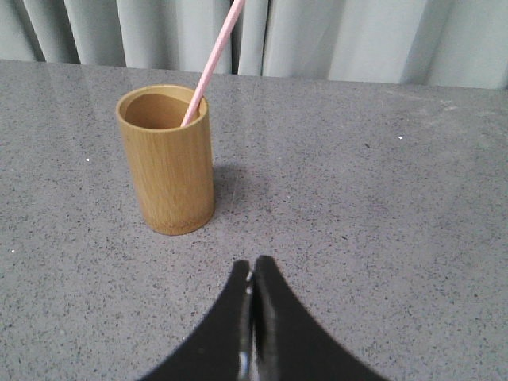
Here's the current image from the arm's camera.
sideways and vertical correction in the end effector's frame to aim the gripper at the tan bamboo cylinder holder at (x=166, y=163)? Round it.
left 8 centimeters, down 3 centimeters
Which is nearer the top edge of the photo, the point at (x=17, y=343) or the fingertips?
the fingertips
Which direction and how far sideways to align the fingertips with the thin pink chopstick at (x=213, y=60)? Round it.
left 4 centimeters
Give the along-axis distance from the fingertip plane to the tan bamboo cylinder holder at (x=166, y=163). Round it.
22 centimeters
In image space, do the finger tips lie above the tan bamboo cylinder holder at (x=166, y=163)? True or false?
false
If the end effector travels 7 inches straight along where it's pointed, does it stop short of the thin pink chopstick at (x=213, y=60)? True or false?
true
